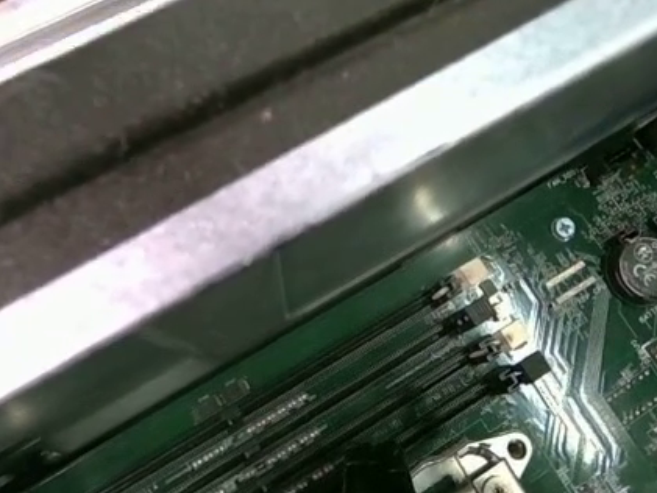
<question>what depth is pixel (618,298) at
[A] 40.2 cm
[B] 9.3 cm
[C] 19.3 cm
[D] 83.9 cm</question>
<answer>[C] 19.3 cm</answer>
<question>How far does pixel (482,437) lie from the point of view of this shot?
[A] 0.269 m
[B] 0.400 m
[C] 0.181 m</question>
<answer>[C] 0.181 m</answer>
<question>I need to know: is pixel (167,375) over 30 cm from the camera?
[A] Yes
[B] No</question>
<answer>[B] No</answer>
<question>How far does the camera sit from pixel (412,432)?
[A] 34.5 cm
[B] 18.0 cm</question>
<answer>[B] 18.0 cm</answer>
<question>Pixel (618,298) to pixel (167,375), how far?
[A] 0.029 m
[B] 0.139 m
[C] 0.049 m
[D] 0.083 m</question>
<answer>[B] 0.139 m</answer>
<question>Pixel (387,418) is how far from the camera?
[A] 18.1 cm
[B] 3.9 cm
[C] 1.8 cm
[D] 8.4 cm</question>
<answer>[A] 18.1 cm</answer>
